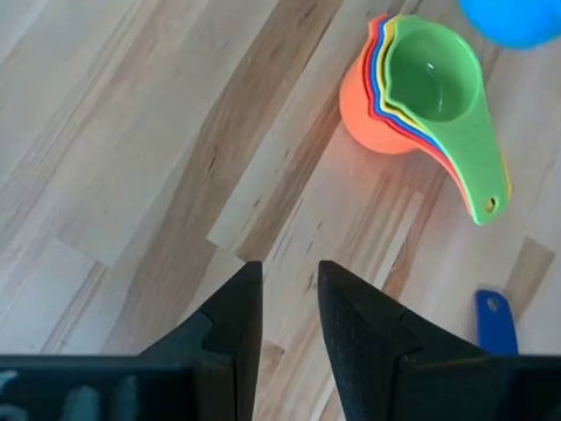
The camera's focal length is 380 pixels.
If the photo were flipped horizontally, which side would the green measuring cup be on, right or left?
[1] left
[2] right
Answer: [1] left
If you stood in front of the camera looking at it, would the green measuring cup be on your left?
[1] no
[2] yes
Answer: [2] yes
